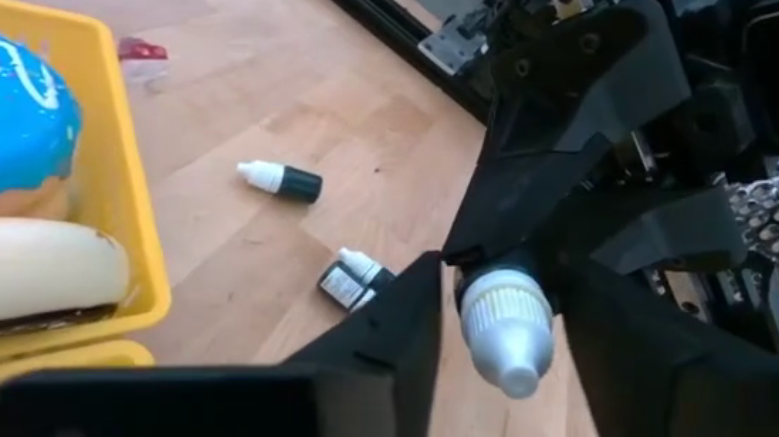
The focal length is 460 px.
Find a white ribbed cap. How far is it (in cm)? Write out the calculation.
Position in the image: (504, 327)
Opposite edges: (499, 265), (518, 397)
Size in pixels = √((518 − 499)² + (397 − 265)²) = 133 px
Physical size ≈ 2.6 cm
Distance = focal length × physical size / size in pixels = 460 × 2.6 / 133 = 9.0 cm
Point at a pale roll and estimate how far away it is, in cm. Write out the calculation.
Position in the image: (57, 274)
Opposite edges: (64, 222), (64, 310)
Size in pixels = 310 − 222 = 88 px
Physical size ≈ 2.4 cm
Distance = focal length × physical size / size in pixels = 460 × 2.4 / 88 = 12.5 cm
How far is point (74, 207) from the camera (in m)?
0.181
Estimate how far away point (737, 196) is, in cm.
39.0
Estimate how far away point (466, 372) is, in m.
0.274
